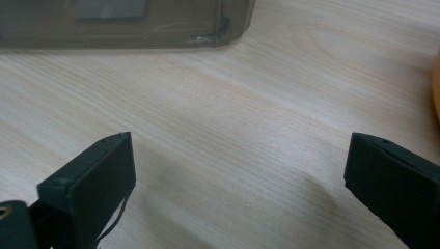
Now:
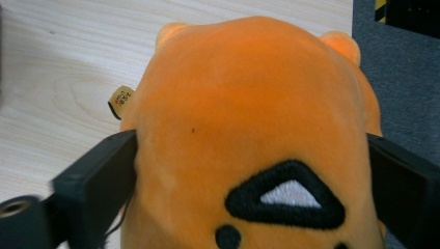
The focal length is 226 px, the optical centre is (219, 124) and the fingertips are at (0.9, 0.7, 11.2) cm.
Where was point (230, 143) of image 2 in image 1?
out of view
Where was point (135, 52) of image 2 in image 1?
[368, 14]
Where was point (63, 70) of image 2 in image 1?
[297, 17]
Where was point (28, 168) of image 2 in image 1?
[276, 94]
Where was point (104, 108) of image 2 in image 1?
[346, 55]
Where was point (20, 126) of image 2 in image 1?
[262, 55]
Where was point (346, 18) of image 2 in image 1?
out of view
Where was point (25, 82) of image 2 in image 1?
[262, 21]
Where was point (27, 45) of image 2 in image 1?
out of view
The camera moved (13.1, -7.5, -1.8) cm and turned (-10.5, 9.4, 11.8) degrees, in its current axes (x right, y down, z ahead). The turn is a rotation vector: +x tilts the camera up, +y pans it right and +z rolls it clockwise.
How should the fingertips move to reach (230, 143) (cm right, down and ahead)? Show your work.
Match in image 1: out of view, so can't triangulate
Estimated depth: about 6.2 cm
Right of the camera = (x - centre x) * depth / focal length = (230 - 219) * 6.2 / 226 = 0.3 cm
Down from the camera = (y - centre y) * depth / focal length = (143 - 124) * 6.2 / 226 = 0.5 cm
From the fingertips = (right, down, depth) - fingertips = (0.3, 0.5, 6.2) - (0.9, 0.7, 11.2) = (-0.6, -0.2, -5.0) cm
Would closing now pinch that exact spot? maybe
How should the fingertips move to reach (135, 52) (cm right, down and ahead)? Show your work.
Match in image 1: (368, 14)
Lens distortion: small
Without the rotation = (368, 14) rotated by (10.5, -9.4, -11.8) degrees = (304, -57)
Disparity in x = 304 - 135 = 169 px
Pixels from centre = 304 - 219 = 85 px
Depth = (focal length * move right - pixels from centre * move ahead) / disparity = (226 * 13.1 - 85 * (-1.8)) / 169 = (2960.6 - (-153)) / 169 = 3113.6 / 169 = 18.4 cm
Right of the camera = (x - centre x) * depth / focal length = (135 - 219) * 18.4 / 226 = -6.8 cm
Down from the camera = (y - centre y) * depth / focal length = (52 - 124) * 18.4 / 226 = -5.9 cm
From the fingertips = (right, down, depth) - fingertips = (-6.8, -5.9, 18.4) - (0.9, 0.7, 11.2) = (-7.7, -6.6, 7.2) cm
Would closing now pinch that exact spot? no
